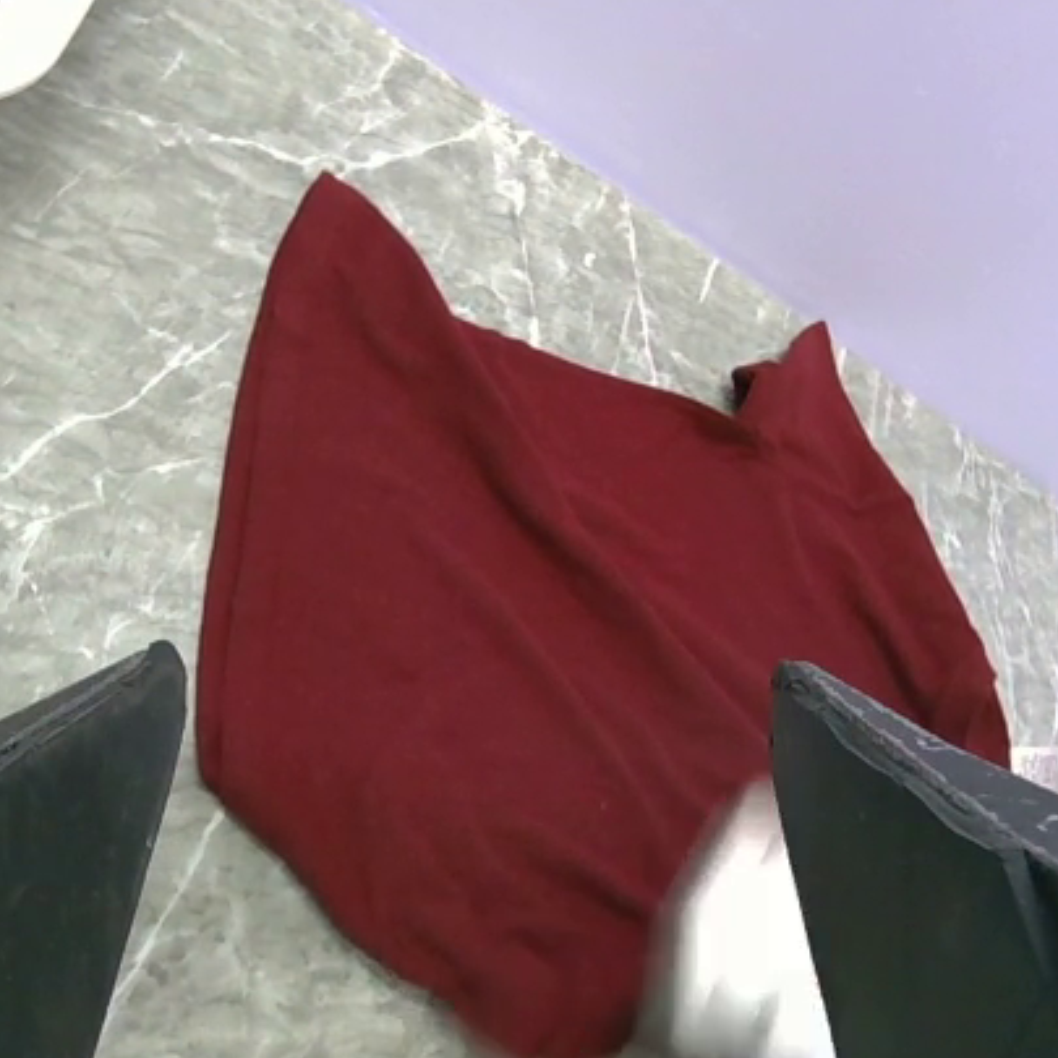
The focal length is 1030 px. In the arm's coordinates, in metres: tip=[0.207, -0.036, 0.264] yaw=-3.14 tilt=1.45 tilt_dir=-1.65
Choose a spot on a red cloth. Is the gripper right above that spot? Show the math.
Red cloth: at (521, 578)
Where the gripper would land: (17, 936)
Error right in the image ≈ 0.192 m
Error up in the image ≈ 0.197 m
Image right, in the arm's axes = (cos(yaw), sin(yaw)) = (cos(-3.14), sin(-3.14)) = (-1.000, -0.002)
Image up, in the arm's axes = (-sin(yaw), cos(yaw)) = (0.002, -1.000)
Move = error right × image right + error up × image up = 0.192 × (-1.000, -0.002) + 0.197 × (0.002, -1.000) = (-0.192, -0.197) m
Target = tip + move = (0.207, -0.036) + (-0.192, -0.197) = (0.015, -0.233) m
Length of the move = √((-0.192)² + (-0.197)²) = 0.275 m
Lined up (within 0.02 m)? 0.275 ≥ 0.02, so no
